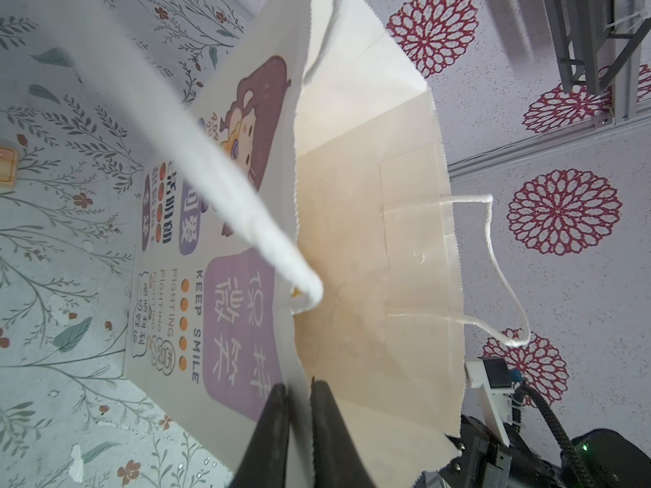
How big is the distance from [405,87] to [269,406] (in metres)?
0.19

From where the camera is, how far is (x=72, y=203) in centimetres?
25.8

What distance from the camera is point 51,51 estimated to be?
26.3 cm

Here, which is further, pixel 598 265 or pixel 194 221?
pixel 598 265

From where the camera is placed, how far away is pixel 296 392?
0.09 meters

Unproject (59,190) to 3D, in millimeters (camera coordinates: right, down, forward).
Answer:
(-263, -50, 252)

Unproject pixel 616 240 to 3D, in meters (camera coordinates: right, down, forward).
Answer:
(0.651, -0.009, 0.660)

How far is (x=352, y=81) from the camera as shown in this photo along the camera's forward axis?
0.18 m

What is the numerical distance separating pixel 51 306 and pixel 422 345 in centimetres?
32.2

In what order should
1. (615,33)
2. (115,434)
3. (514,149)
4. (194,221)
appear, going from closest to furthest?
(194,221) → (115,434) → (615,33) → (514,149)

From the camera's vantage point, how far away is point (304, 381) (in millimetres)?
85

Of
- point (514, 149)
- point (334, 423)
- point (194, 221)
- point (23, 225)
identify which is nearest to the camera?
point (334, 423)

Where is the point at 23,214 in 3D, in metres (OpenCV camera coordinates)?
(-0.276, -0.025, 0.230)

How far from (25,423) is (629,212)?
1.04 m

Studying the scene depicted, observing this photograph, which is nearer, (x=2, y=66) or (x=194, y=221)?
(x=194, y=221)

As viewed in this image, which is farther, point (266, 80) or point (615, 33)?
point (615, 33)

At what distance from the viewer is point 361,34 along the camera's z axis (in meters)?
0.14

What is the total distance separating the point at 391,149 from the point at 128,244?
28.5 centimetres

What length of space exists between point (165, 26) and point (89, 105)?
0.451 ft

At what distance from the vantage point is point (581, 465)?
0.29 metres

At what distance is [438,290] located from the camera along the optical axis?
0.20 meters

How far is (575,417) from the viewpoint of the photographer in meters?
0.66

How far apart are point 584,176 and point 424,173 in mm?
769
